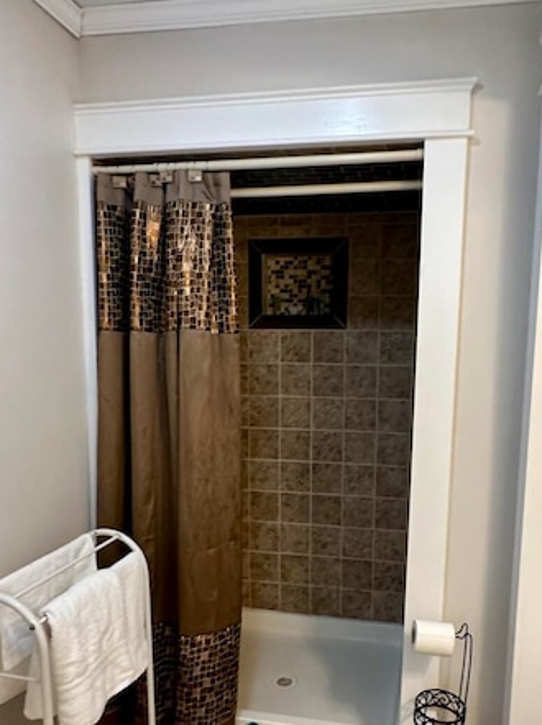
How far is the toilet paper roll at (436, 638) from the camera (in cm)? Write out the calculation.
Edges: (411, 638), (456, 638)
True span: about 13.3 cm
Span in the image = 456 - 411 = 45 px
Focal length: about 570 px
Depth = focal length * true span / span in the image = 570 * 13.3 / 45 = 168.5 cm
